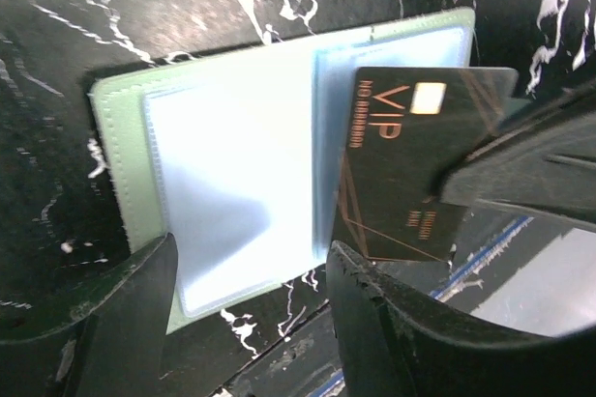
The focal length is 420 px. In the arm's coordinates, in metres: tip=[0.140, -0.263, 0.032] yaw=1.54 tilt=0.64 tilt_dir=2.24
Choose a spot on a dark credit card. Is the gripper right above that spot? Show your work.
Dark credit card: pixel (429, 110)
Spot straight below the gripper: (229, 227)
Error right in the image ≈ 0.062 m
Error up in the image ≈ 0.045 m
Image right, in the arm's axes = (cos(yaw), sin(yaw)) = (cos(1.54), sin(1.54)) = (0.031, 1.000)
Image up, in the arm's axes = (-sin(yaw), cos(yaw)) = (-1.000, 0.031)
Move = error right * image right + error up * image up = 0.062 * (0.031, 1.000) + 0.045 * (-1.000, 0.031) = (-0.043, 0.063) m
Goal = tip + move = (0.140, -0.263) + (-0.043, 0.063) = (0.097, -0.200) m
Distance to move = sqrt((-0.043)^2 + 0.063^2) = 0.076 m
Lined up (within 0.02 m)? 0.076 >= 0.02, so no
